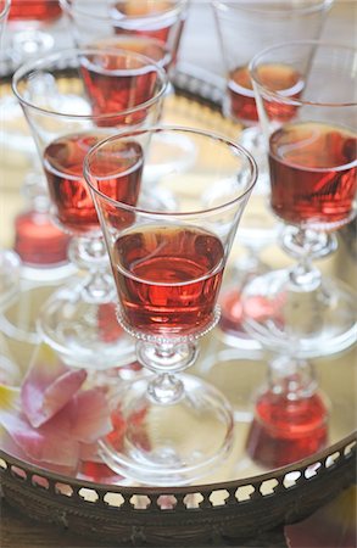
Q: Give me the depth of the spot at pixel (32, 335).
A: About 37.6 inches
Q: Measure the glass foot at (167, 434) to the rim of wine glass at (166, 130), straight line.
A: About 5.9 inches
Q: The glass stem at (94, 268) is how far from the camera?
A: About 37.8 inches
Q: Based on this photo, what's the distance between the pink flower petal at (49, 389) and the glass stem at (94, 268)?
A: About 3.8 inches
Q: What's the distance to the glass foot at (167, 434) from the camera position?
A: About 35.4 inches
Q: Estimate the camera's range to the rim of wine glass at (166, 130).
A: About 34.2 inches
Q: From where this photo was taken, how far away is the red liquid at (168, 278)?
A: About 32.9 inches
